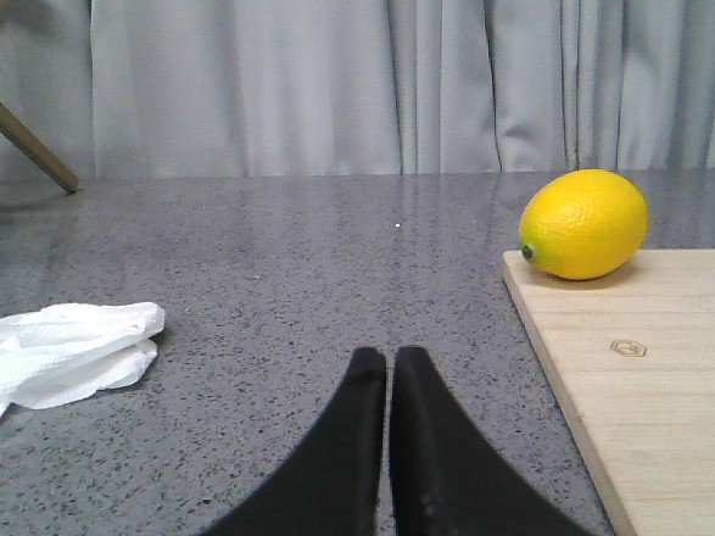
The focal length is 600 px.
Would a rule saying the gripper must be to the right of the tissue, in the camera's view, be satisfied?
yes
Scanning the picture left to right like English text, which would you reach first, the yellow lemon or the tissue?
the tissue
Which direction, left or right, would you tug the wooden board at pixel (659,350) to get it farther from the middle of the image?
right
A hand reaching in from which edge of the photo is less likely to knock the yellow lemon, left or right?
left
